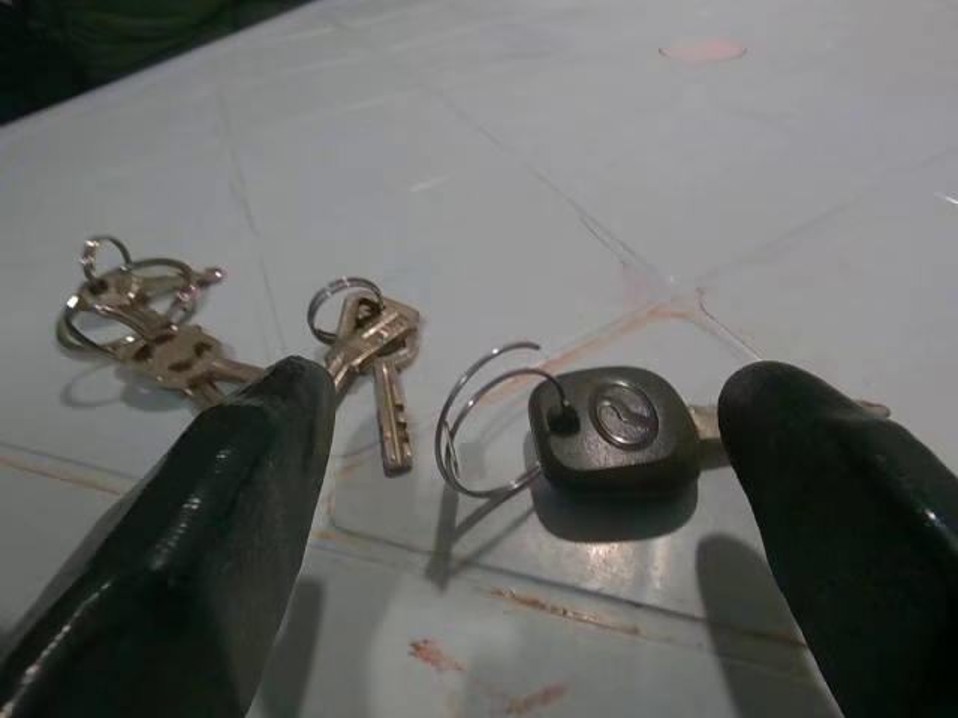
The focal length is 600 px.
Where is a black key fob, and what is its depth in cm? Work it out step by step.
Pixel: (630, 445)
Edges: (532, 432), (696, 432)
Apparent span = 696 - 532 = 164 px
True span ~ 3.1 cm
Depth = focal length * true span / apparent span = 600 * 3.1 / 164 = 11.3 cm
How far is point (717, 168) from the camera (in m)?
0.218
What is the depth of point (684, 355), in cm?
14.4
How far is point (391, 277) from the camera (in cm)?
17.9
